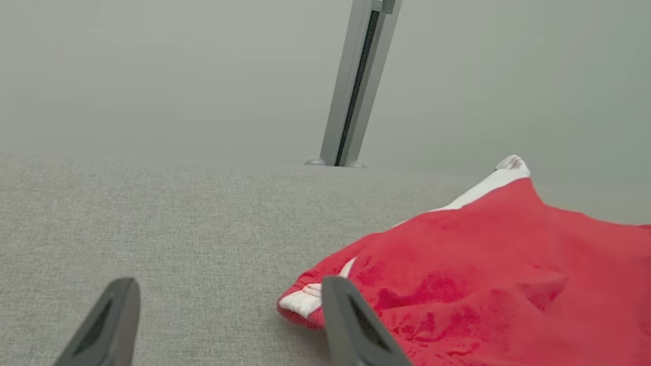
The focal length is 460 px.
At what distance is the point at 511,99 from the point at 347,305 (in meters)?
0.796

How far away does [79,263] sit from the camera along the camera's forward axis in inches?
9.51

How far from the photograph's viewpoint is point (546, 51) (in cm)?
79.3

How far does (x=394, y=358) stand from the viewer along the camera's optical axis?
3.10 inches

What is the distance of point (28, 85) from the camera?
0.633m

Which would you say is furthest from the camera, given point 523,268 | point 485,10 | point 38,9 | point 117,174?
point 485,10

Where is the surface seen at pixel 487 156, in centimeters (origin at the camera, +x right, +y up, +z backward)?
(27.2, 4.1, -85.9)

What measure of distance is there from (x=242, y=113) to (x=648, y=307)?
1.913 ft

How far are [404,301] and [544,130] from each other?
737mm

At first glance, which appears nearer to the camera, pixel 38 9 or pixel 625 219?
pixel 625 219

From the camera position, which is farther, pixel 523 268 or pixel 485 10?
pixel 485 10

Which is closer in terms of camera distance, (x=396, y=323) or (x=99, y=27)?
(x=396, y=323)

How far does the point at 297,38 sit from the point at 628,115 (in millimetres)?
575

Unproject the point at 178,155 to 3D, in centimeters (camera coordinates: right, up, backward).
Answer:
(-23.8, 4.7, -73.5)

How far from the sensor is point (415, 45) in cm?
74.8

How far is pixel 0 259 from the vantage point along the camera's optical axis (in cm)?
23.1

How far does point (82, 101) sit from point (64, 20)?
0.113 meters

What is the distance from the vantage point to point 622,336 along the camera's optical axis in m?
0.235

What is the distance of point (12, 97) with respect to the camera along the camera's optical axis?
0.634 metres

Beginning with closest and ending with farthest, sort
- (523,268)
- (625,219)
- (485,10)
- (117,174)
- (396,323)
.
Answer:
1. (396,323)
2. (523,268)
3. (117,174)
4. (625,219)
5. (485,10)

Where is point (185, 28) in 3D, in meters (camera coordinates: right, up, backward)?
(-0.197, 0.218, -0.656)

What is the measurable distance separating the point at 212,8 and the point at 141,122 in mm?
196

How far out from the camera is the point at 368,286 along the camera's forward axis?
21.4cm
